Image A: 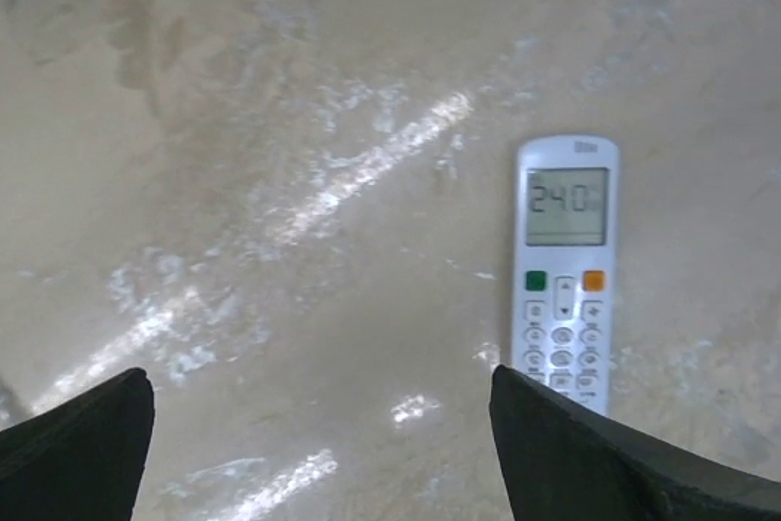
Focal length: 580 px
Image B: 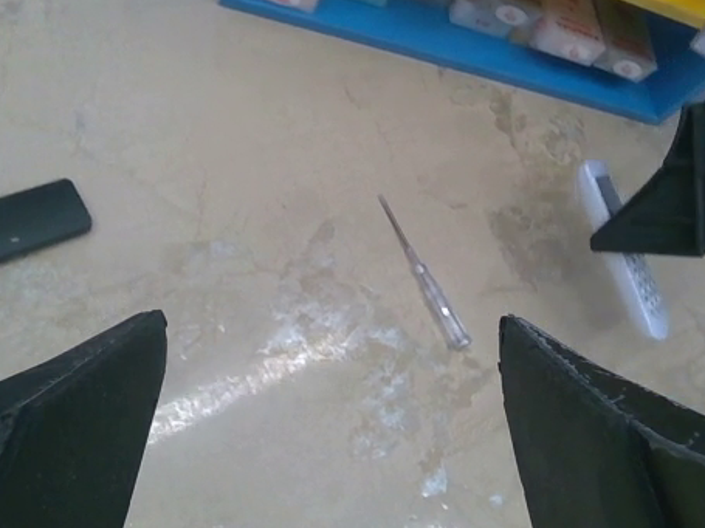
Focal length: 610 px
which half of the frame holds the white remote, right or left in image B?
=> right
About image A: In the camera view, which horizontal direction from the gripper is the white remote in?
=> right
